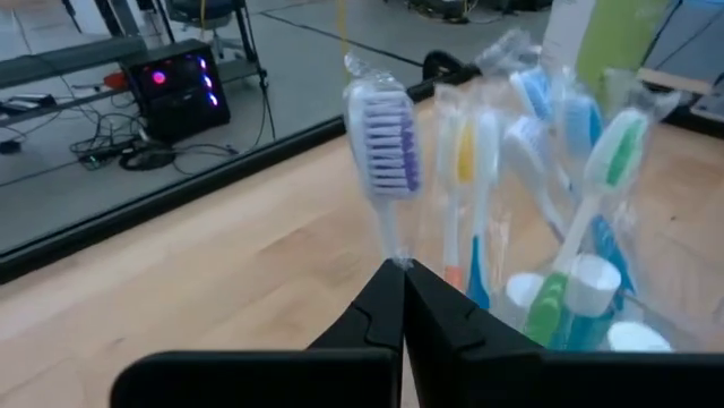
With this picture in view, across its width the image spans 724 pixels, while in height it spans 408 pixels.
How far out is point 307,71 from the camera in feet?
9.991

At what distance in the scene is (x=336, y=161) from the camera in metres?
0.429

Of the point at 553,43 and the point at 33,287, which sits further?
the point at 553,43

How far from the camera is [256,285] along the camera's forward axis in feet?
0.971

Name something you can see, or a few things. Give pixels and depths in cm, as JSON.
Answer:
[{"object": "purple-bristled toothbrush", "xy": [385, 136], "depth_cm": 9.6}]

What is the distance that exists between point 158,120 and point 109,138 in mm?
380

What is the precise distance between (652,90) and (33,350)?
28.63 inches

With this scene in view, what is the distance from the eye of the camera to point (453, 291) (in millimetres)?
81

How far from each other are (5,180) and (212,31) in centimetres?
192.7

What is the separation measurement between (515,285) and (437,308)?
0.345ft

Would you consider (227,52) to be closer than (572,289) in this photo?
No

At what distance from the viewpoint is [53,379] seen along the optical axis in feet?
0.798

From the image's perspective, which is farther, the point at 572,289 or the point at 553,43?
the point at 553,43

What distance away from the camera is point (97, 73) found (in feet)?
7.629

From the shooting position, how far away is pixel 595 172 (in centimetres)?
13.4

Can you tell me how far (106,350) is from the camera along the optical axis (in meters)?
0.257

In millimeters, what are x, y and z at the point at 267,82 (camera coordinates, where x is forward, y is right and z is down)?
(2913, -777, -998)

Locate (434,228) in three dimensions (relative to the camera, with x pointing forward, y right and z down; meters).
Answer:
(0.335, 0.064, 0.019)
